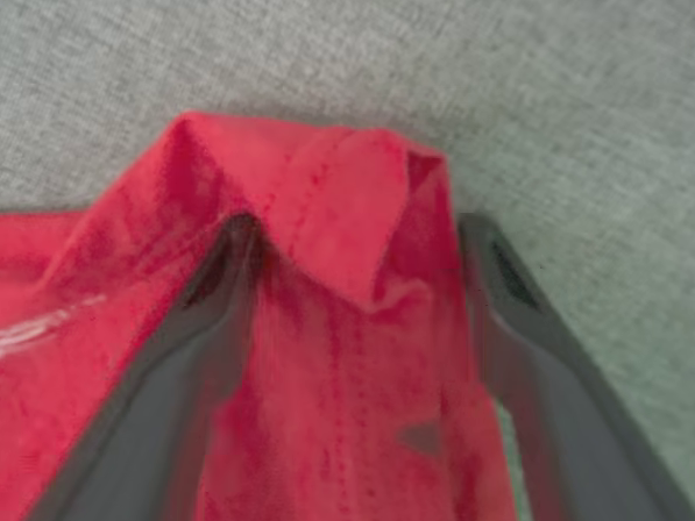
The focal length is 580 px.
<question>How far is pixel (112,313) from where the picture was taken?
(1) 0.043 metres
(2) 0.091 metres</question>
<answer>2</answer>
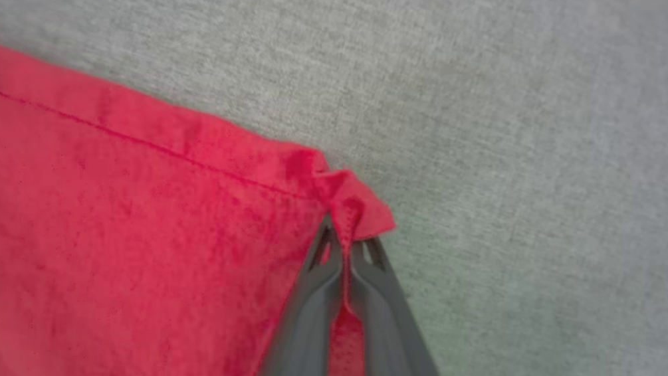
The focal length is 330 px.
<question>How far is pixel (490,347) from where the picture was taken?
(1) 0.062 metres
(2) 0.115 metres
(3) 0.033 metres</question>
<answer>2</answer>
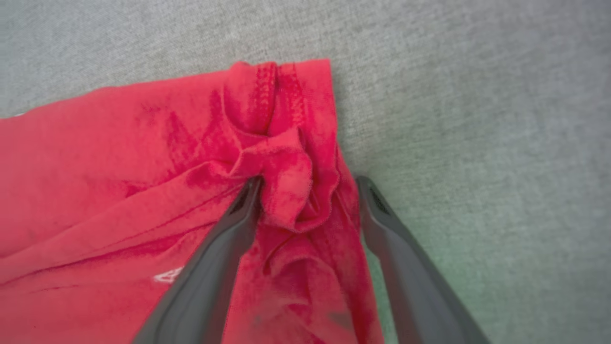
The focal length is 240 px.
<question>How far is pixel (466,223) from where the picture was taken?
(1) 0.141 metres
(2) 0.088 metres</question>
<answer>2</answer>
